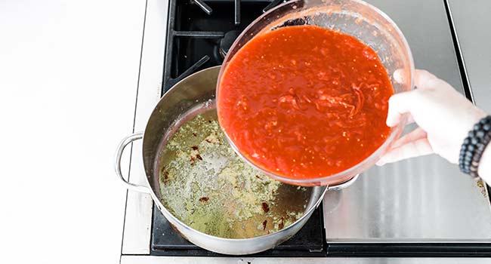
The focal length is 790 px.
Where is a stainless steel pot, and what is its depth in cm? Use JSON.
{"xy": [165, 127], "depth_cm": 130.1}
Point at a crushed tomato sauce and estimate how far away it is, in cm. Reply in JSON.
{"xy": [305, 101], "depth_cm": 99.8}
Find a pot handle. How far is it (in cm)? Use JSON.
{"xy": [118, 162], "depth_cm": 115.8}
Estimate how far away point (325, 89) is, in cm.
100.9
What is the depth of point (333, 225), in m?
1.23
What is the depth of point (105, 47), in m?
1.41
